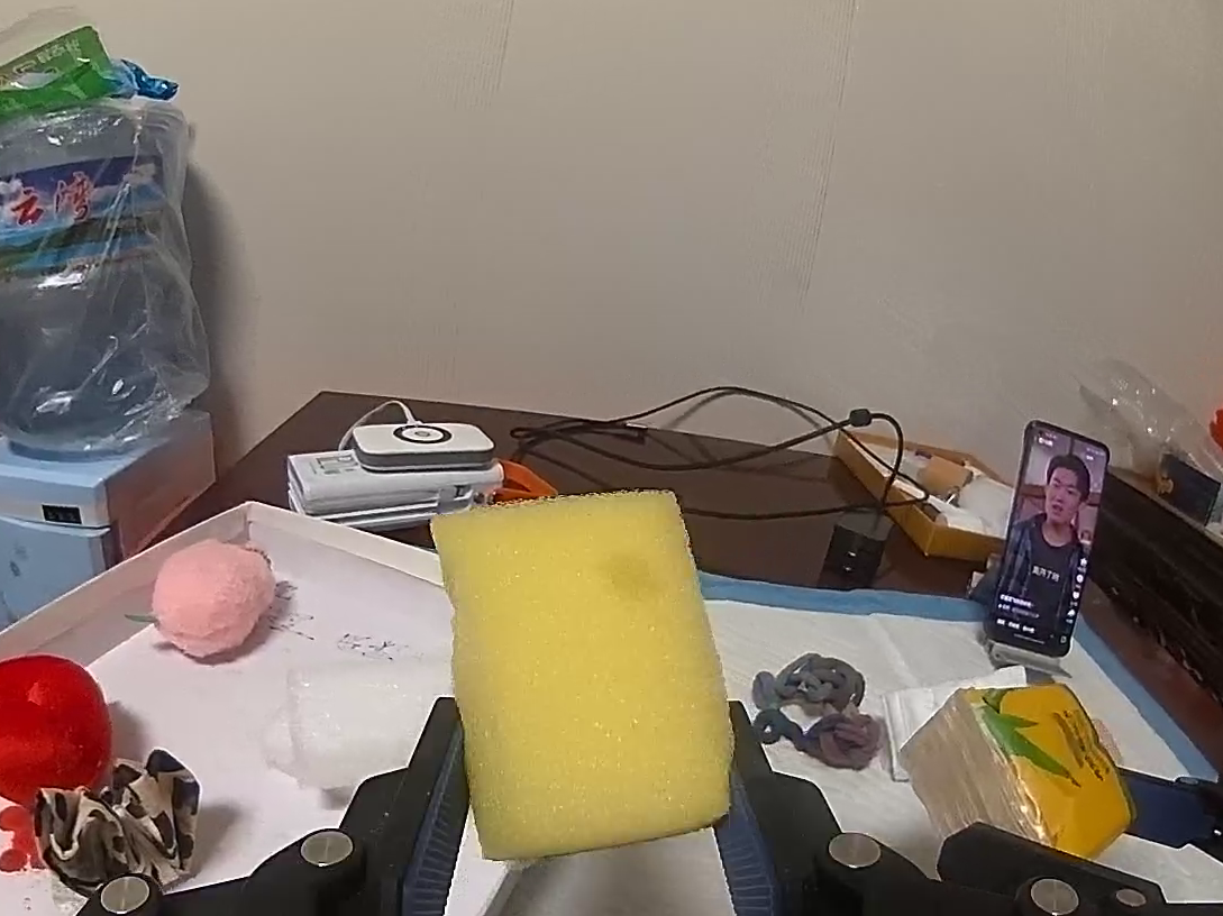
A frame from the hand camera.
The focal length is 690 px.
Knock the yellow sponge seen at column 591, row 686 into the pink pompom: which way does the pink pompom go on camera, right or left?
left
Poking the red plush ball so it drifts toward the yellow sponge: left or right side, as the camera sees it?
left
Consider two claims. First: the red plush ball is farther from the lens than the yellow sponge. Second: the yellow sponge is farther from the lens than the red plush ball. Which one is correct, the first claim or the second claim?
the first claim
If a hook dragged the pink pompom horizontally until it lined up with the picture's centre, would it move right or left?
right
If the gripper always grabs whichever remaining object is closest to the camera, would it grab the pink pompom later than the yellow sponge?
yes
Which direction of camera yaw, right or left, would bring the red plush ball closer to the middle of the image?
left
